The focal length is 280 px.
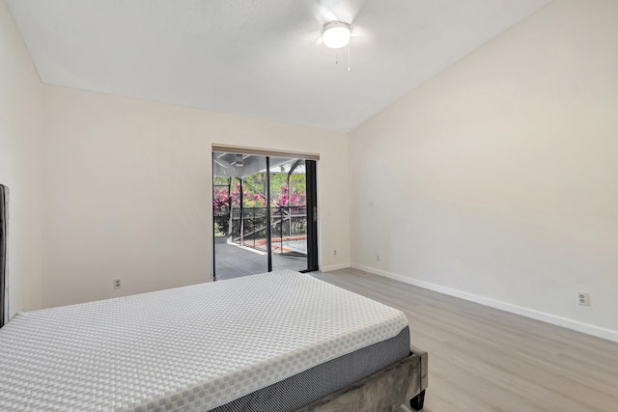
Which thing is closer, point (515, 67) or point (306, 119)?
point (515, 67)

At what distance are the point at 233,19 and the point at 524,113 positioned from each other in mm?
2845

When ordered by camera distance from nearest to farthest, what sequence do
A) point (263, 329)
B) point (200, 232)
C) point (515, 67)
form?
point (263, 329) → point (515, 67) → point (200, 232)

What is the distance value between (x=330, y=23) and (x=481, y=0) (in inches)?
52.6

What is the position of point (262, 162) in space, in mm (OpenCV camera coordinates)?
(-720, -668, 4320)

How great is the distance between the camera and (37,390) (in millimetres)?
924

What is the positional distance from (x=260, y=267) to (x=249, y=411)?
11.3ft

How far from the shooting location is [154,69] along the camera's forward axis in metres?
2.75

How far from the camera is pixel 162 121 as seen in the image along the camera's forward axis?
3.32m

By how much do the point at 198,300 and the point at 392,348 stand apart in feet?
3.91

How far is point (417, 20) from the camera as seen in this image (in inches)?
102

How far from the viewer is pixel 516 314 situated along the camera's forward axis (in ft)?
9.23

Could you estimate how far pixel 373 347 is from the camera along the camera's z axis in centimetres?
136

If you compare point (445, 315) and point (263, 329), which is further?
point (445, 315)

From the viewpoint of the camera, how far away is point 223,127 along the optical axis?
3732 millimetres

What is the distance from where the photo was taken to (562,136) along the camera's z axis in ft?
8.29

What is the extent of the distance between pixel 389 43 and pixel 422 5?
44cm

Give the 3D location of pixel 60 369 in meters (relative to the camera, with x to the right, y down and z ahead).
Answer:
(-0.93, 0.61, 1.05)

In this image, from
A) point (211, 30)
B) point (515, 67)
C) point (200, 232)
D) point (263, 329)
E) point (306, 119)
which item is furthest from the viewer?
point (306, 119)

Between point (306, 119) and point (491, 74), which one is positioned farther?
point (306, 119)

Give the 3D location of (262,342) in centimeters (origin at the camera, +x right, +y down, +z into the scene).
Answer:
(-20, 60, 123)

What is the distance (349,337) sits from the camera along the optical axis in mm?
1288

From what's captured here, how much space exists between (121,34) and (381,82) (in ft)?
8.99
